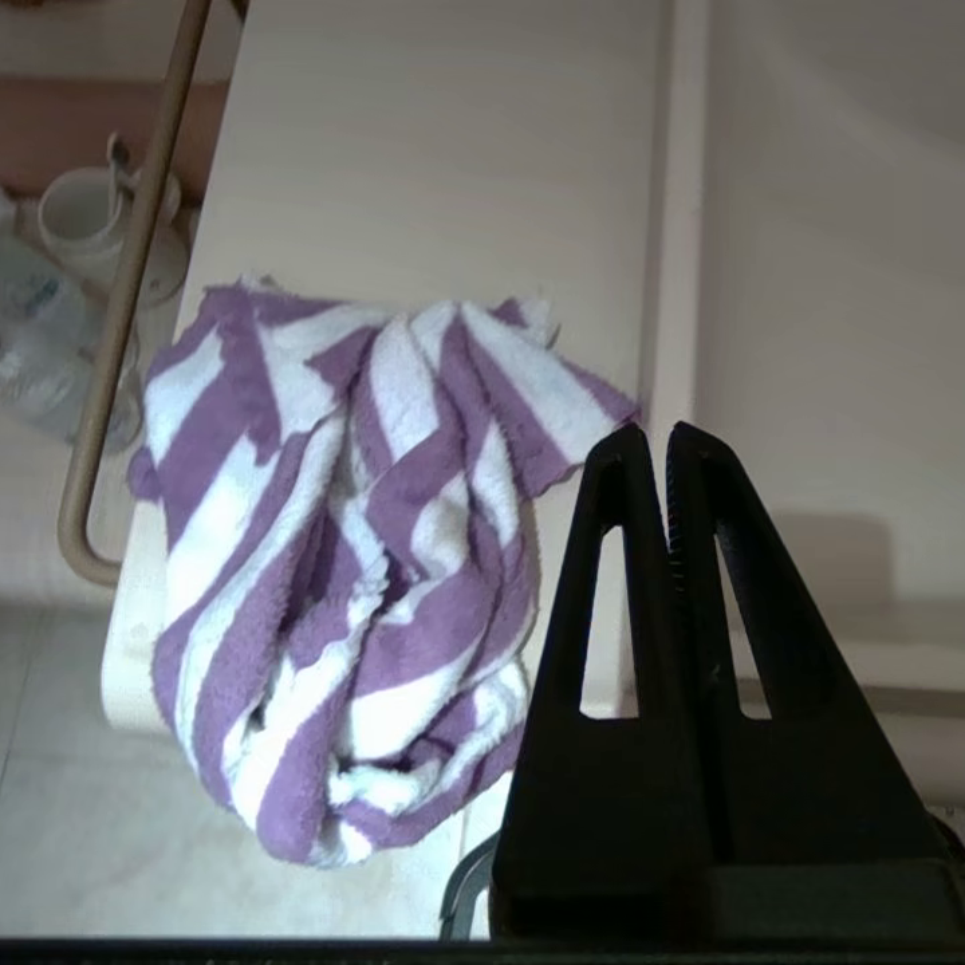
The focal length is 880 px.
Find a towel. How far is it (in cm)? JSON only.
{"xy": [351, 562], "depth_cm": 36.0}
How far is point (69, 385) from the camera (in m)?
0.742
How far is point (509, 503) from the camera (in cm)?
34.4
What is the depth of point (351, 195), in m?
0.422
